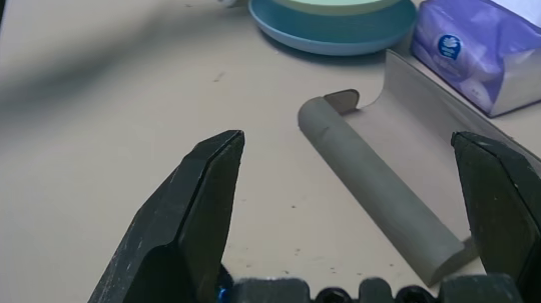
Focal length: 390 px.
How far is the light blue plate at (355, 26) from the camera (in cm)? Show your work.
Actual size ≈ 15.6 cm
Edges: (256, 21), (412, 29)
Size in pixels = sqrt((412 - 256)^2 + (29 - 21)^2) = 156 px
Depth = focal length * actual size / size in pixels = 390 * 15.6 / 156 = 39.0 cm
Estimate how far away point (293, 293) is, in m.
0.061
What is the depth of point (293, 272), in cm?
21.4
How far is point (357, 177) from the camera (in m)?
0.252
